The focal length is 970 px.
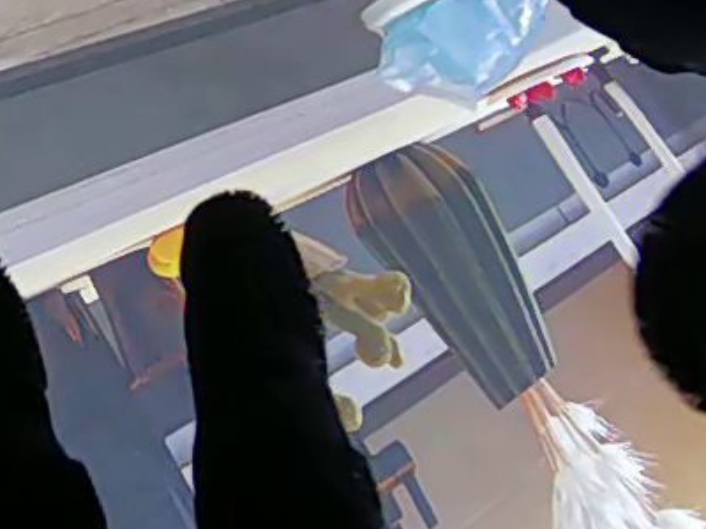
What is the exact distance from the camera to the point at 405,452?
65.0 cm

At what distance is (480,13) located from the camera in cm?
50.0

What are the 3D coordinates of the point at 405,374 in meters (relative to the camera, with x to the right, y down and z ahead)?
(0.028, 0.071, 0.666)

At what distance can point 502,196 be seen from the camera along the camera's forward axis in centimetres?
80.8

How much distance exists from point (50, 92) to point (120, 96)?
51 millimetres

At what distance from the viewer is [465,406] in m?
0.70

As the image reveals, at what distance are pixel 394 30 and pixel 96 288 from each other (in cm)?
21.5

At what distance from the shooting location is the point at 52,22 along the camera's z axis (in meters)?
0.52

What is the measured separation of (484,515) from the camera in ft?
2.25

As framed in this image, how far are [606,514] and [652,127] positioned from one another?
0.39 m

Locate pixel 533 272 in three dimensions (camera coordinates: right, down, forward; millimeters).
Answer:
(126, 5, 796)

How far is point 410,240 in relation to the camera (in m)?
0.71

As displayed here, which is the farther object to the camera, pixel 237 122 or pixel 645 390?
pixel 645 390

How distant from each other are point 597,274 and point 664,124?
0.23 m

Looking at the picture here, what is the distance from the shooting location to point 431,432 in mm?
671

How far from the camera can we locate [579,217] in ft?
2.82

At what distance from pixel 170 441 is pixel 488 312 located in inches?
11.36

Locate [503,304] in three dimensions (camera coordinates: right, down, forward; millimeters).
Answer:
(99, 27, 755)

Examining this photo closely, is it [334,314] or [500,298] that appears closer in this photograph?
[334,314]

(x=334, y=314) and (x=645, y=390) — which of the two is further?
(x=645, y=390)

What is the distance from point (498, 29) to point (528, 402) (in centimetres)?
30.8
